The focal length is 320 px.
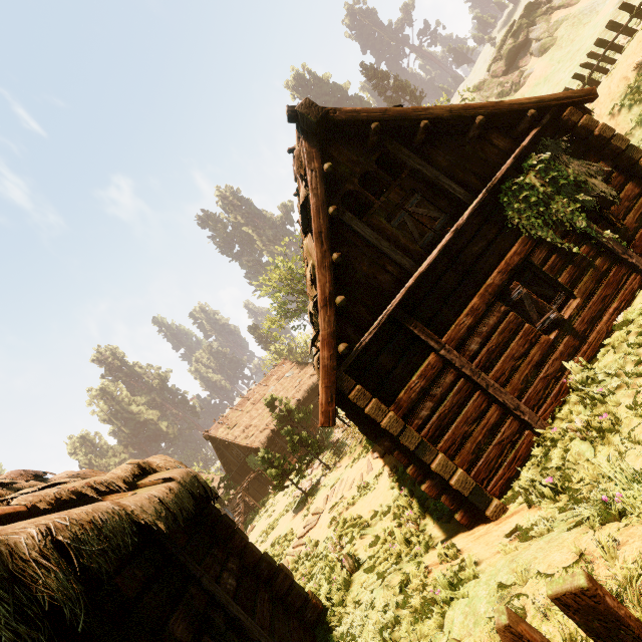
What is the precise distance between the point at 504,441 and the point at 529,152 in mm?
6156

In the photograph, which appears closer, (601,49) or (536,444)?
(536,444)

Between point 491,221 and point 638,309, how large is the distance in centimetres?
311

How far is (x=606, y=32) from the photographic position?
27.8m

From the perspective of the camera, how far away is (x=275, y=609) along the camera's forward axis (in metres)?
5.52

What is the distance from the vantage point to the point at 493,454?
231 inches

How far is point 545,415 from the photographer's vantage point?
236 inches

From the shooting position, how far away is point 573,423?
214 inches

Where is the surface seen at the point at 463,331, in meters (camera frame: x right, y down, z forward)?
(2.79, 0.21, 6.26)

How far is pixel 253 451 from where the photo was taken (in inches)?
1034

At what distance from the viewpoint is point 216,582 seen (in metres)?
4.89

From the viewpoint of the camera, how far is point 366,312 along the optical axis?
264 inches

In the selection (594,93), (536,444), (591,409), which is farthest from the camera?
(594,93)

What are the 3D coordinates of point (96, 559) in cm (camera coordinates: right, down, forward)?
(-170, 180, 243)

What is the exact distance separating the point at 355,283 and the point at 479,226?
285 cm

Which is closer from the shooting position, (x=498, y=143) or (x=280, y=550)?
(x=498, y=143)

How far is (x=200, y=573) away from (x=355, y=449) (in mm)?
14199

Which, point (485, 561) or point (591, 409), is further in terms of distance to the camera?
point (591, 409)

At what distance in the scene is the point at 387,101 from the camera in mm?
55094

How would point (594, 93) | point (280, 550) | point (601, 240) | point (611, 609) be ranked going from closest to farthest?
point (611, 609), point (601, 240), point (594, 93), point (280, 550)

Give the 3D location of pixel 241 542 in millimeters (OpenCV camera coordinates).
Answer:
(-1540, 4272, 6199)

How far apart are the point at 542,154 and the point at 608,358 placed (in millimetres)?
4369

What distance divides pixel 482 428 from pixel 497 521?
4.78ft
